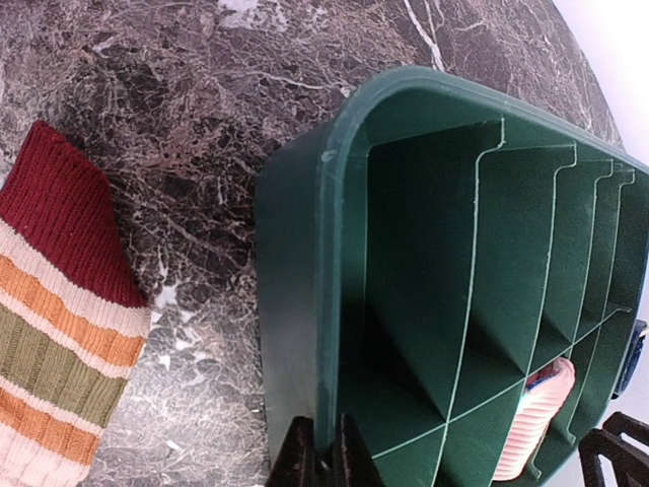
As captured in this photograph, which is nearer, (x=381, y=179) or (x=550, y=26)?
(x=381, y=179)

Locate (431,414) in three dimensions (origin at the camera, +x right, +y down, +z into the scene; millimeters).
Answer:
(47, 69, 125)

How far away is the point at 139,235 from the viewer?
0.124 m

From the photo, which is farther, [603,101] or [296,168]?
[603,101]

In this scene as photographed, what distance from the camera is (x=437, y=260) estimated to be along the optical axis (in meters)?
0.122

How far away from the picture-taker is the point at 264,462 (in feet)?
0.545

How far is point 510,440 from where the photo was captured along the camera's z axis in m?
0.166

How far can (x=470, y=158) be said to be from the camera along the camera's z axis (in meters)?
0.104

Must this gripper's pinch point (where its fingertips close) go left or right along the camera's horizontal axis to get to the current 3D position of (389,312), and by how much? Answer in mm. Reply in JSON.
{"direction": "right", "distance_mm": 30}

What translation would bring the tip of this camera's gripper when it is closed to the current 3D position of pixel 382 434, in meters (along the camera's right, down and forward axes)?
(0.023, 0.017, 0.023)

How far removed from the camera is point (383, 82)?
0.214 ft

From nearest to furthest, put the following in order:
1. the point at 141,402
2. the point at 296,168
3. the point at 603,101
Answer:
the point at 296,168, the point at 141,402, the point at 603,101

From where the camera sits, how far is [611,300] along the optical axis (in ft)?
0.741

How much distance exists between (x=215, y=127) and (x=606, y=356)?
13.88 inches

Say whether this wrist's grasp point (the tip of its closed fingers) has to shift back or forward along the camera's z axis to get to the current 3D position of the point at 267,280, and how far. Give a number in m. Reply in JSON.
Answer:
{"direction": "forward", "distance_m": 0.029}

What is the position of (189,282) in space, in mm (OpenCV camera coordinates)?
(-52, 15, 136)

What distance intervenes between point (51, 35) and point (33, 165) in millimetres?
57

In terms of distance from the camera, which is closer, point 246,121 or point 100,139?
point 100,139

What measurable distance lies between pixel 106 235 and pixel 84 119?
0.047 m

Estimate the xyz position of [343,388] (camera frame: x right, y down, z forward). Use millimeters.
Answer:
(12, 64, 147)

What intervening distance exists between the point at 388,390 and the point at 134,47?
7.07 inches

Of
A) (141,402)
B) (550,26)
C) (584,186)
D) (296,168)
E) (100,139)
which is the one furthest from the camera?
(550,26)

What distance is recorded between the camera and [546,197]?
13.1cm

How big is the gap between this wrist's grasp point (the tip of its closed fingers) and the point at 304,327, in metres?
0.034

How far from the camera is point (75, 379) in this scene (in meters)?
0.113

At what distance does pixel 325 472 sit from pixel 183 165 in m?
0.116

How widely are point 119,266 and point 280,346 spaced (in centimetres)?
6.4
